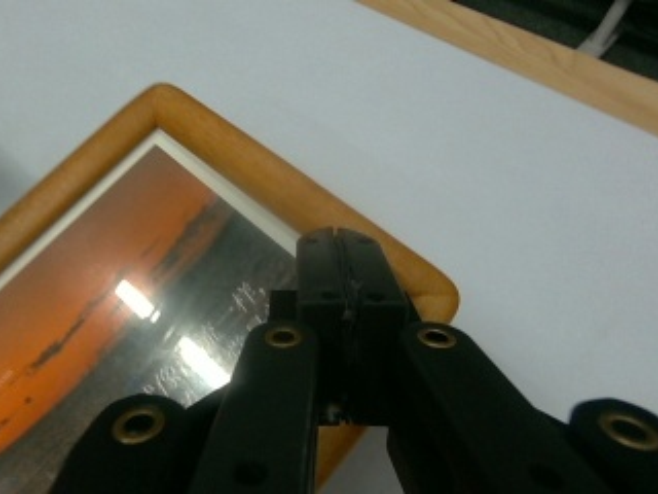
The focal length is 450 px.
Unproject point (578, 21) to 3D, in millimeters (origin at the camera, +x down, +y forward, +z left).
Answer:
(-758, 1576, -835)

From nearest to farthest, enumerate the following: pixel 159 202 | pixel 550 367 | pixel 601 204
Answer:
pixel 159 202 → pixel 550 367 → pixel 601 204

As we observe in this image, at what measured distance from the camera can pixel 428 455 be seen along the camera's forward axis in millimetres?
66

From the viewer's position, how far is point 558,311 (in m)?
0.18

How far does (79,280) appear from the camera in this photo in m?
0.10

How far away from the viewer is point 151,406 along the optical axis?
0.06 m

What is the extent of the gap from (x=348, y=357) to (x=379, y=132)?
17.2 cm

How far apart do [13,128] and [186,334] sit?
0.19 m

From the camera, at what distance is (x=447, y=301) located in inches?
4.09

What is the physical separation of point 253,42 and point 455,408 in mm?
262

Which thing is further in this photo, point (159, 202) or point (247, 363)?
point (159, 202)

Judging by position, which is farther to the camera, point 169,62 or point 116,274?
point 169,62

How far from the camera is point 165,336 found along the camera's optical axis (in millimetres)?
96

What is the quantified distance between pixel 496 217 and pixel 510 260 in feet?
0.07

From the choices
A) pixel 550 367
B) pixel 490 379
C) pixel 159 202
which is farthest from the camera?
pixel 550 367

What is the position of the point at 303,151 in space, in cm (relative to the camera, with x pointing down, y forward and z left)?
(-4.7, 21.9, 1.3)

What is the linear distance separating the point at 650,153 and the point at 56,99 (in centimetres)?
30.9

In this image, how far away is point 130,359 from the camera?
0.10m

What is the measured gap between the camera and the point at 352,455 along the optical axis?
143 millimetres

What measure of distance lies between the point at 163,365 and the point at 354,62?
0.22 m

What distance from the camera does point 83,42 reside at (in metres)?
0.26

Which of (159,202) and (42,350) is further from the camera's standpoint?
(159,202)

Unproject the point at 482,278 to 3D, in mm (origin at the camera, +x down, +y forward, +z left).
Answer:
(13, 186, -61)
